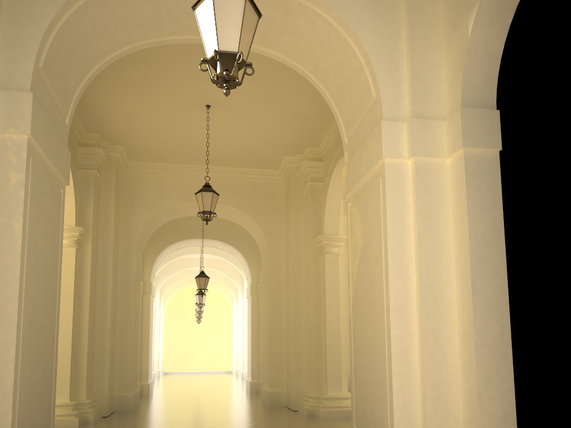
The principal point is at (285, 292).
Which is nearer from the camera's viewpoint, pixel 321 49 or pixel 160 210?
pixel 321 49

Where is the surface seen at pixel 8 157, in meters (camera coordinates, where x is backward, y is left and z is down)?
(-4.61, 2.61, -1.26)

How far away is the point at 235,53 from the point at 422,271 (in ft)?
9.45

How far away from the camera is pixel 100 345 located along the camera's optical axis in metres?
11.7

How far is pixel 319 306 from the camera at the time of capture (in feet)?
39.2

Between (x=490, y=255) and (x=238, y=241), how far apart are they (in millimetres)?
13834

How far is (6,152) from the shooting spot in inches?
182

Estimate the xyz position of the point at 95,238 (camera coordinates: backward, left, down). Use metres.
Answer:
(-11.53, 4.50, -1.27)

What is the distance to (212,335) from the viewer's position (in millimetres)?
39435

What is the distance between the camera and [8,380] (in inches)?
172

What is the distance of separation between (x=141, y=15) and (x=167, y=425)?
7.45 meters

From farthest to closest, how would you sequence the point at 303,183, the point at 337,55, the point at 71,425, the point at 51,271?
the point at 303,183, the point at 71,425, the point at 337,55, the point at 51,271

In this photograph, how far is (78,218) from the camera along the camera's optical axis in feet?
36.1

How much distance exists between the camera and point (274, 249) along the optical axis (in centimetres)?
1373

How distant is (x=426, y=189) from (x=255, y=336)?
1316cm

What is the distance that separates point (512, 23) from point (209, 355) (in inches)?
1423

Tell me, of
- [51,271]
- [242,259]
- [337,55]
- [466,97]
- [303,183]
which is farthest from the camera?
[242,259]

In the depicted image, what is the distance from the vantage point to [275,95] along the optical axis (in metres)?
9.79

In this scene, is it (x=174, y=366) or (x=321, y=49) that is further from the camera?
(x=174, y=366)

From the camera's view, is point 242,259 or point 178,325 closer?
point 242,259

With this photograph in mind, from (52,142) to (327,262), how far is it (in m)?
7.39

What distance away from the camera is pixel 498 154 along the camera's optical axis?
5.11 metres

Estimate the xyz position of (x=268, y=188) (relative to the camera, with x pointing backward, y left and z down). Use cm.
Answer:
(-1391, 48, -294)
